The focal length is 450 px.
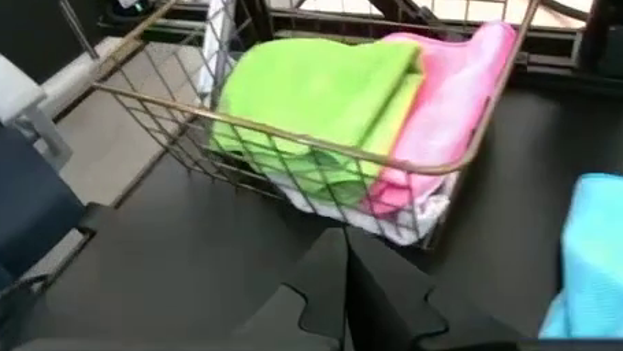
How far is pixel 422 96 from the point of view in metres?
0.325

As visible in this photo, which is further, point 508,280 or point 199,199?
point 199,199

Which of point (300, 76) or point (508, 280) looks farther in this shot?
point (300, 76)

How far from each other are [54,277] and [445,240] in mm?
312

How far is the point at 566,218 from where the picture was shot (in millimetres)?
313

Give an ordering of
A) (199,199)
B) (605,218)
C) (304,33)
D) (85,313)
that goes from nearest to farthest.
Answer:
(605,218), (85,313), (199,199), (304,33)

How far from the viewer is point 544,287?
0.284m

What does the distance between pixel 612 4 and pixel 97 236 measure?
0.457m

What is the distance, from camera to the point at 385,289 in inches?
2.86

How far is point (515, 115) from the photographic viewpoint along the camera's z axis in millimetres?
387

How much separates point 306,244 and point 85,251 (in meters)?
0.190

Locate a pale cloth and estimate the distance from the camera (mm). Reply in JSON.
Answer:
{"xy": [330, 206], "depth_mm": 324}

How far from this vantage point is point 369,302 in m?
0.081

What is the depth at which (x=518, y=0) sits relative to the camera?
19.35 inches

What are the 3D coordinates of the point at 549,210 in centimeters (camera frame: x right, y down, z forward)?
(17.0, 2.5, 32.0)

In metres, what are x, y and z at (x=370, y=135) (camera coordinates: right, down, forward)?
(0.040, -0.027, 0.303)

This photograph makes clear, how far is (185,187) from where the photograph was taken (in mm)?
400

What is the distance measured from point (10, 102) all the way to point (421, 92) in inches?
31.73
